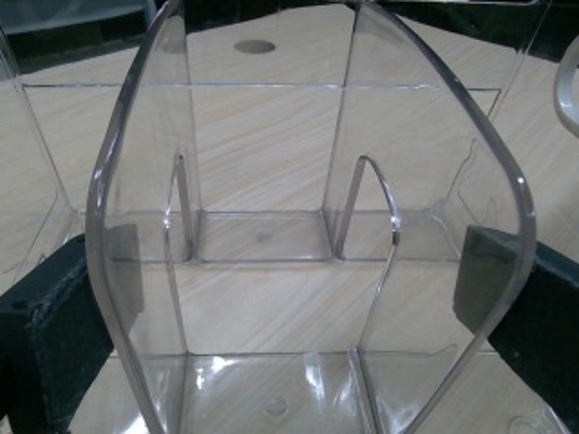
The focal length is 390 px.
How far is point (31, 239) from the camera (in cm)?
23.3
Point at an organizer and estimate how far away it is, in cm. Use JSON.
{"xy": [228, 234], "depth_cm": 24.0}
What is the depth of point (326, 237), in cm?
23.9
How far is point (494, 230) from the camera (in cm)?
7.7
